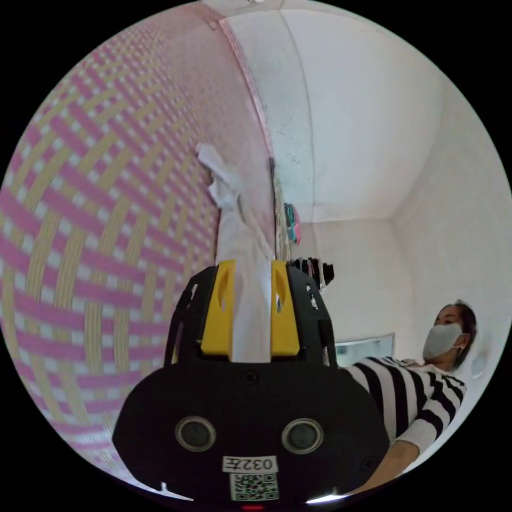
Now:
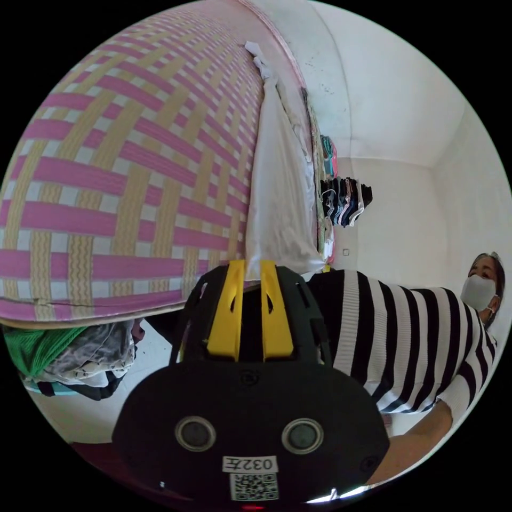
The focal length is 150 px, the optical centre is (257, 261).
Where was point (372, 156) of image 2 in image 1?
[333, 219]
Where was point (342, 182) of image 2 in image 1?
[304, 263]
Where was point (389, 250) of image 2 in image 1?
[354, 309]
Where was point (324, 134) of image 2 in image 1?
[288, 202]
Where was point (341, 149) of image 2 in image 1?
[303, 215]
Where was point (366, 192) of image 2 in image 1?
[328, 270]
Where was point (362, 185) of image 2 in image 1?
[324, 264]
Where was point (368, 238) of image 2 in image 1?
[332, 301]
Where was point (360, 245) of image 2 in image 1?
hidden
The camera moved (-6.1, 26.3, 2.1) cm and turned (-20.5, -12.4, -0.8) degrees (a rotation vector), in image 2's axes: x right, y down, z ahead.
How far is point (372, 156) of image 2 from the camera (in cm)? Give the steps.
Match in image 1: (333, 219)
Lens distortion: too large to triangulate
Depth ≈ 175.6 cm
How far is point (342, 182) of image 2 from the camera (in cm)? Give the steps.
Match in image 1: (304, 263)
Lens distortion: too large to triangulate
Depth ≈ 103.8 cm
